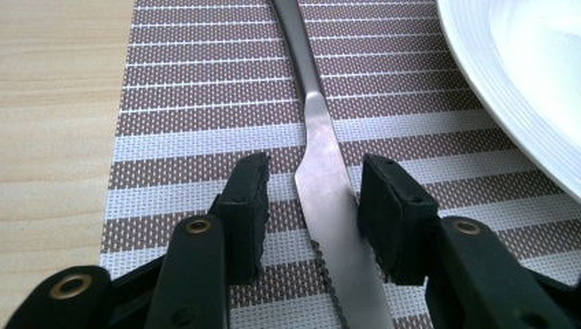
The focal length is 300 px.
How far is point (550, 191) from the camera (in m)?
0.125
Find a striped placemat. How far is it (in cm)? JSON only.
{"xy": [191, 103], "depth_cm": 12.8}
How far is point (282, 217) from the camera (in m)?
0.110
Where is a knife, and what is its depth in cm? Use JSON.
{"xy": [322, 170], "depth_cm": 11.6}
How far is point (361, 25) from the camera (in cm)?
15.9
